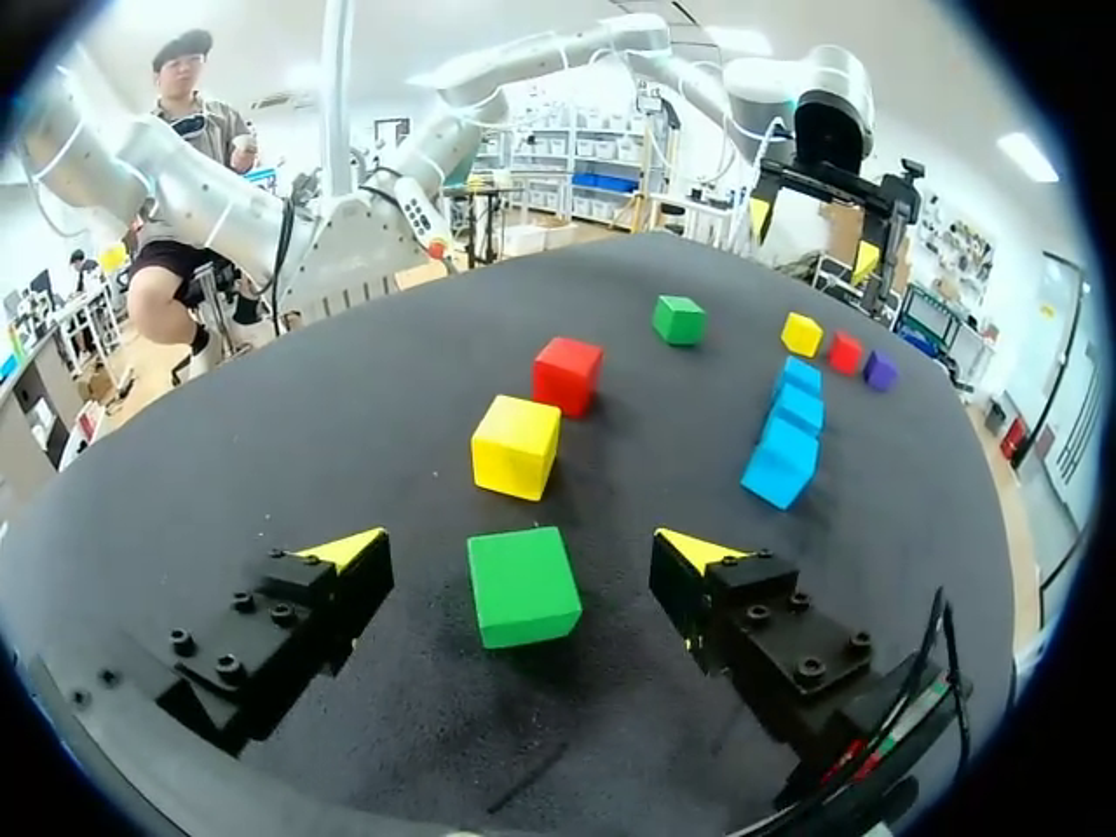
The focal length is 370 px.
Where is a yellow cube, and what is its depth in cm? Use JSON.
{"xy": [518, 445], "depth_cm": 13.9}
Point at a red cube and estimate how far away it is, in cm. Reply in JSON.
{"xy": [567, 374], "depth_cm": 18.5}
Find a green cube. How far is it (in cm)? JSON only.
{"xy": [525, 588], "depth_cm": 9.4}
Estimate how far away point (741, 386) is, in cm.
23.7
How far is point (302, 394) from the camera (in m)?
0.20
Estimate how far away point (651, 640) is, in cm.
10.6
